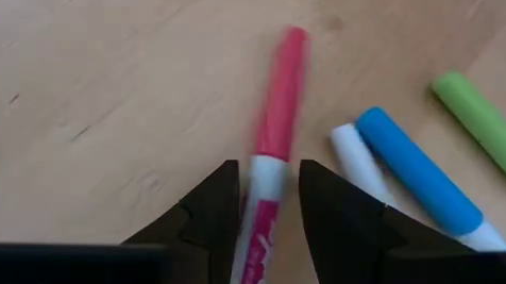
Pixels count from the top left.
Is the red marker at pixel 279,103 within a radius of 40 mm around the gripper fingertips? True or false?
=> true
